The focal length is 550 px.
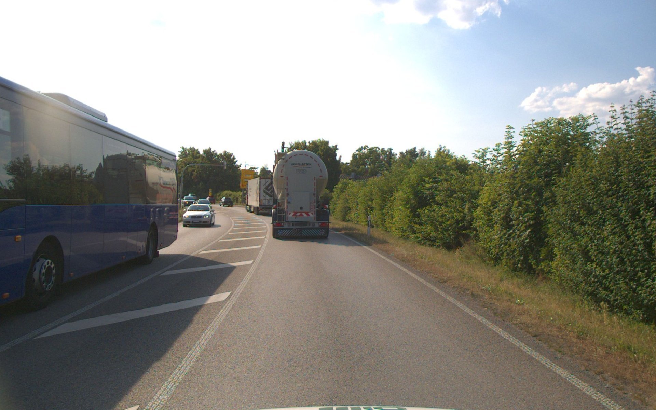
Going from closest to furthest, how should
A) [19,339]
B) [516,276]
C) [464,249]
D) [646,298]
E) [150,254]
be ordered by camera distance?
[19,339], [646,298], [516,276], [150,254], [464,249]

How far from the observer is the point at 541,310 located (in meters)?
7.76

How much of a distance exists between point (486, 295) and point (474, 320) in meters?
1.97

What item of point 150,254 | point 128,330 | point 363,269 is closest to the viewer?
point 128,330

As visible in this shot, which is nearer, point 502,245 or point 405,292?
point 405,292

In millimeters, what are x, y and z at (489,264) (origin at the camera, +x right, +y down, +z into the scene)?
(4242, 1622, 14973)

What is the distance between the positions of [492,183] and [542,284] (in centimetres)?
531

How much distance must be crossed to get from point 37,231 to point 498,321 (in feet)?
20.4

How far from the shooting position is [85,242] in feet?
30.5

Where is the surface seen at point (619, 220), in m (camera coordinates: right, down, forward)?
(4.27, 0.27, 8.23)

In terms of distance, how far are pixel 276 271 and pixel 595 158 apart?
7001 millimetres

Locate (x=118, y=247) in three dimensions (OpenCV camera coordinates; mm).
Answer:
(-4254, 863, 10914)

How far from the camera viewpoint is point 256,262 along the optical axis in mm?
14468

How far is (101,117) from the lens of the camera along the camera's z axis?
10459 millimetres

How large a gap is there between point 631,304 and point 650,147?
2274 mm

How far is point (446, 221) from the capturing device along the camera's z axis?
19.7 meters

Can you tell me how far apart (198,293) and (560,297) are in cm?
630

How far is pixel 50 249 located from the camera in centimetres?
778

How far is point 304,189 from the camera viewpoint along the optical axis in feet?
78.5

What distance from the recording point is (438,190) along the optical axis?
20.9 m

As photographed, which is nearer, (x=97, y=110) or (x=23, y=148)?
(x=23, y=148)

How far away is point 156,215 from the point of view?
14072mm
